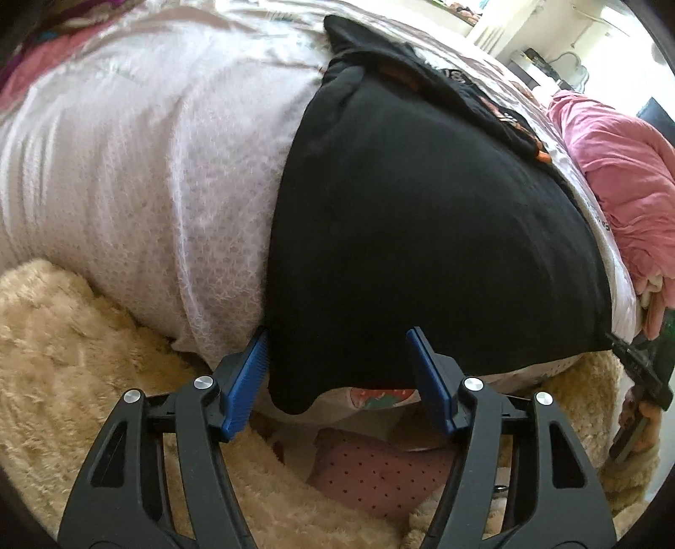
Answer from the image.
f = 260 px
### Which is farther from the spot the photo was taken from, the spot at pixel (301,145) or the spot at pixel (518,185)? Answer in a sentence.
Of the spot at pixel (301,145) and the spot at pixel (518,185), the one sitting further away is the spot at pixel (518,185).

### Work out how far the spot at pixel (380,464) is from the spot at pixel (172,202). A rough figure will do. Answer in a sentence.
The spot at pixel (172,202) lies at a distance from the spot at pixel (380,464) of about 348mm.

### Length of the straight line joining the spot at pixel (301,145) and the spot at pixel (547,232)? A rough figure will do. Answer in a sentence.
The spot at pixel (301,145) and the spot at pixel (547,232) sit about 220mm from each other.

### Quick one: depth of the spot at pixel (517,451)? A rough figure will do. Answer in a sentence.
As far as I can tell, the spot at pixel (517,451) is 51mm from the camera.

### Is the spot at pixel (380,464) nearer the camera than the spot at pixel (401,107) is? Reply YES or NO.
NO

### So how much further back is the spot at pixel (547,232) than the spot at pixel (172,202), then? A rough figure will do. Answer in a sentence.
In this image, the spot at pixel (547,232) is behind the spot at pixel (172,202) by roughly 85mm.

